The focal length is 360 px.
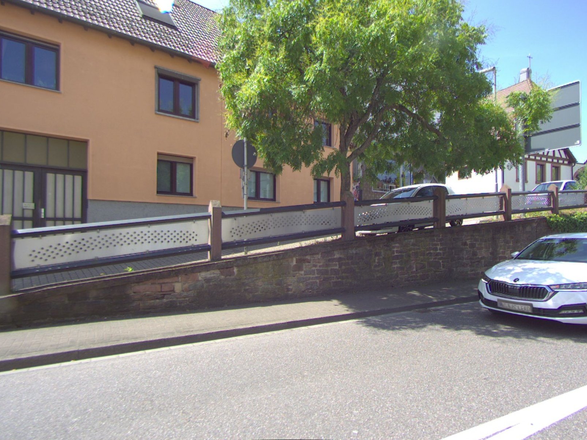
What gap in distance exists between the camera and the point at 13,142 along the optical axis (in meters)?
9.59

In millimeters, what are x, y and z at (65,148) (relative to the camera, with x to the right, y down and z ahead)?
(-6464, -1949, 10281)

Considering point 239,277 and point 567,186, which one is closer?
point 239,277

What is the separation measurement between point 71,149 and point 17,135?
1.25m

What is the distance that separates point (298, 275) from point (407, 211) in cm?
459

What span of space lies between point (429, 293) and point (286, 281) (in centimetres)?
327

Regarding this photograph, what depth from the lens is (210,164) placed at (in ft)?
42.1

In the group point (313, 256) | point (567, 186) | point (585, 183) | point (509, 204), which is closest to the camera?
point (313, 256)

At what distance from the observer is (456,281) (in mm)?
9565

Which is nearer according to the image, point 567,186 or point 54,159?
point 54,159

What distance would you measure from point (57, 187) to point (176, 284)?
20.7 ft

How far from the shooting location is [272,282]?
7.12 meters

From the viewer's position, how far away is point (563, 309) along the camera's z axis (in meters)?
5.50

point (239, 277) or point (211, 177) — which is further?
point (211, 177)

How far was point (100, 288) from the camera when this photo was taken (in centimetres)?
563

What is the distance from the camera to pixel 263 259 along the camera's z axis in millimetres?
7019

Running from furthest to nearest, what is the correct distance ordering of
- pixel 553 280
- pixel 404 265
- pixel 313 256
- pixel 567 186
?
pixel 567 186 > pixel 404 265 > pixel 313 256 > pixel 553 280

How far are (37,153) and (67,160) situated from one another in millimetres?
698

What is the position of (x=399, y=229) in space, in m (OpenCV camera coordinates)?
(3.03, 0.26, 10.27)

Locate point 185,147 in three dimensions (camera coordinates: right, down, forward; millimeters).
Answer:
(-3641, -2348, 12253)

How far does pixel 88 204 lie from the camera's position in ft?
34.3

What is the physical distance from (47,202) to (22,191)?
0.61 metres

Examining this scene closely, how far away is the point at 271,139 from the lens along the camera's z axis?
7328mm
